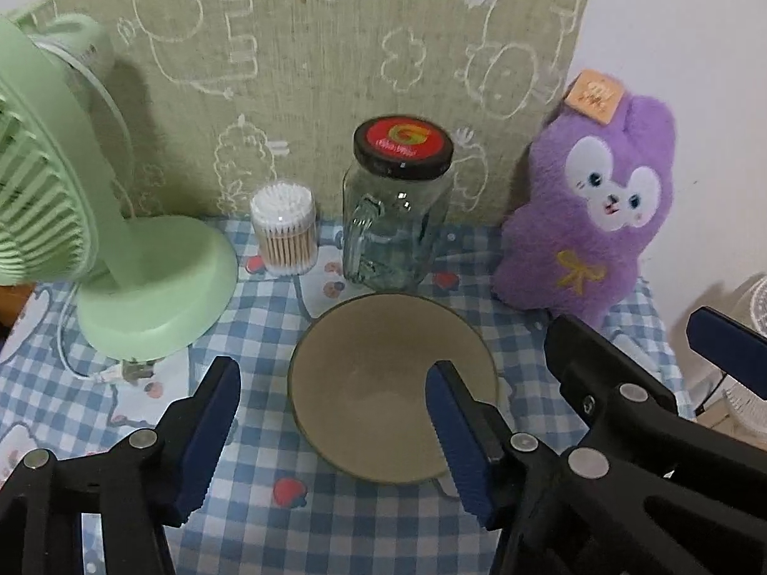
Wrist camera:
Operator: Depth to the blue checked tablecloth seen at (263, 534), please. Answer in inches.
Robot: 8.2 in
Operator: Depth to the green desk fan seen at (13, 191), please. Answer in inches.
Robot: 4.7 in
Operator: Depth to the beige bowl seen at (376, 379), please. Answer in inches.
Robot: 10.0 in
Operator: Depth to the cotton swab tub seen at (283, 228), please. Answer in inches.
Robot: 12.2 in
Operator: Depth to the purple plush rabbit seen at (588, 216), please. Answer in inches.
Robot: 9.6 in
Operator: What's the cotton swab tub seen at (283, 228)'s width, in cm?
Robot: 5.4 cm
